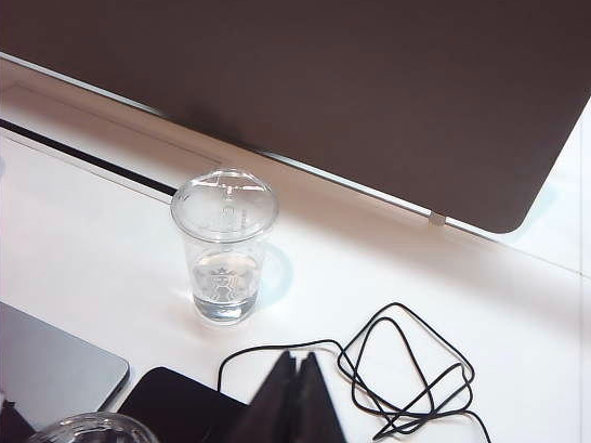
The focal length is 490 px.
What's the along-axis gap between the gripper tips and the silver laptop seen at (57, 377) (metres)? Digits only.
0.210
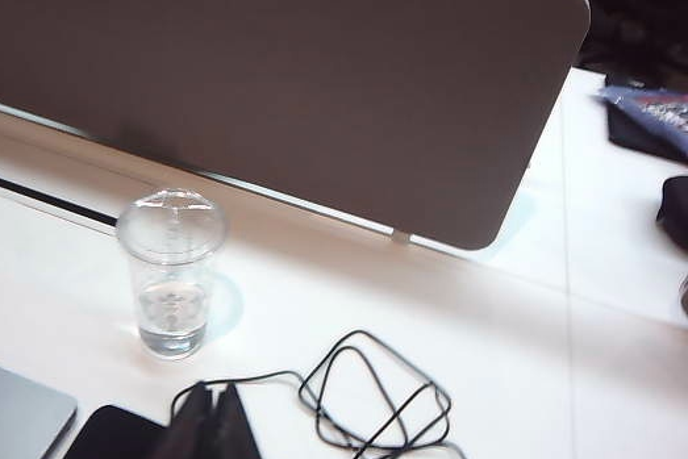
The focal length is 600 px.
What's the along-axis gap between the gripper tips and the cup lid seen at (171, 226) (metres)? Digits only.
0.349
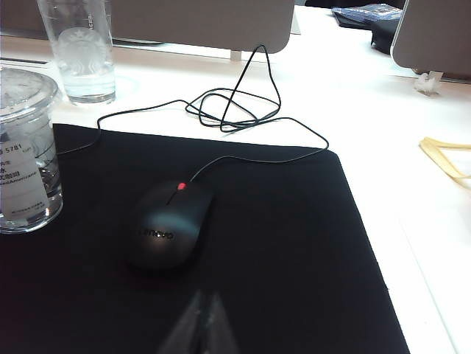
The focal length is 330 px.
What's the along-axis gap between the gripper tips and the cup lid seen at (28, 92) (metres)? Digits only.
0.160
